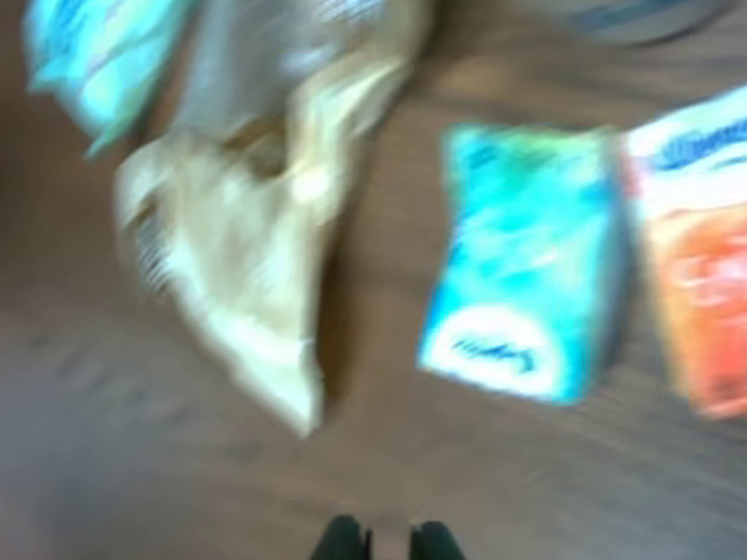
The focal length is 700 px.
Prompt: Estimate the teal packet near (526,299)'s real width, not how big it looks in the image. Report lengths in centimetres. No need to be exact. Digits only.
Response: 5

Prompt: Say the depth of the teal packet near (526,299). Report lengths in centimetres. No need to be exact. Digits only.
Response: 19

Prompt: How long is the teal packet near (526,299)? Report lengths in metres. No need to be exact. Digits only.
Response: 0.07

